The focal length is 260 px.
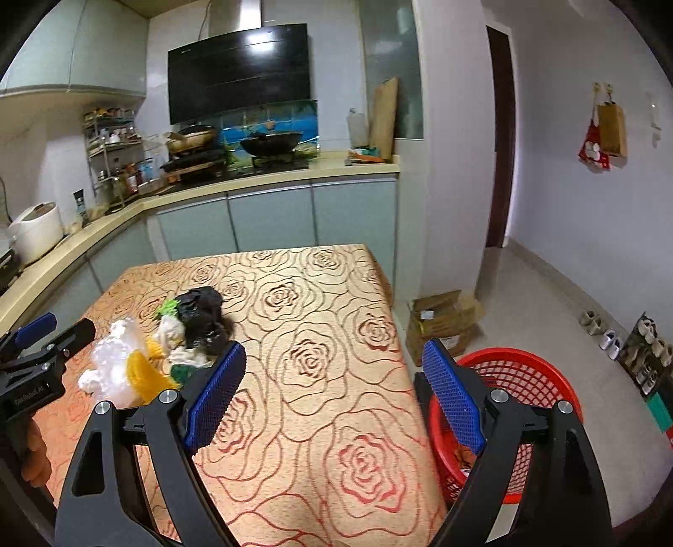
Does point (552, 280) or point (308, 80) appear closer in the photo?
point (308, 80)

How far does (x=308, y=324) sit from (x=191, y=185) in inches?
41.72

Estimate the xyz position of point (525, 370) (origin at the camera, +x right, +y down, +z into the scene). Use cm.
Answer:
(25.9, 12.8, 26.2)

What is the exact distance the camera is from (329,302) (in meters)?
0.40

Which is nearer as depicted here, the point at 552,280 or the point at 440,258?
the point at 440,258

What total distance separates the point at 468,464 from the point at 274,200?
107.5 centimetres

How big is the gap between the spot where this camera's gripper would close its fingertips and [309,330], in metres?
0.22

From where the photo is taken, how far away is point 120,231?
0.76 metres

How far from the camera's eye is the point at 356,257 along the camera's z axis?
1.708ft

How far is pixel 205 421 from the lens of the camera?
6.7cm

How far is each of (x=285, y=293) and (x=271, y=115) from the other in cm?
136.2

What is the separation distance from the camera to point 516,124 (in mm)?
1498

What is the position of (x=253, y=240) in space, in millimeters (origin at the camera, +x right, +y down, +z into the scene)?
(-364, -157, 1110)

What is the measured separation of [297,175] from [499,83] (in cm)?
188.9

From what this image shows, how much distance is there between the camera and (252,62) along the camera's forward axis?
1.02 m

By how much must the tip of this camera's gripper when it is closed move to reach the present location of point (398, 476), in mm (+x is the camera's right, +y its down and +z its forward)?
(53, 134, 38)

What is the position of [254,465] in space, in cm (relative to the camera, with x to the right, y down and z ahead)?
(-7.3, 17.2, 18.1)

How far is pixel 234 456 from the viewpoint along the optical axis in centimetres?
18.7

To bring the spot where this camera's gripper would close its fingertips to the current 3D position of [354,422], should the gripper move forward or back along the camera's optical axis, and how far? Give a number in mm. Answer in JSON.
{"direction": "forward", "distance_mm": 92}

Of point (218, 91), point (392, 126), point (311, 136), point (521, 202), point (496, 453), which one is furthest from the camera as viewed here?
point (521, 202)

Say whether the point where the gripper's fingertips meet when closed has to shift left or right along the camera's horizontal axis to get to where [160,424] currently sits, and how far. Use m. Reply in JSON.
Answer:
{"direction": "left", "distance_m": 0.052}

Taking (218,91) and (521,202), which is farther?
(521,202)

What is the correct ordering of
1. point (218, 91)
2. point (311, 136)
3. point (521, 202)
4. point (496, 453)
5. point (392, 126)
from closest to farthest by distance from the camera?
1. point (496, 453)
2. point (392, 126)
3. point (218, 91)
4. point (311, 136)
5. point (521, 202)

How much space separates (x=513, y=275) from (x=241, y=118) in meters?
2.16

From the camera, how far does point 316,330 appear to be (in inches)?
13.50

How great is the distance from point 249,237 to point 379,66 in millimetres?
1101

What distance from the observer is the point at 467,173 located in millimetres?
819
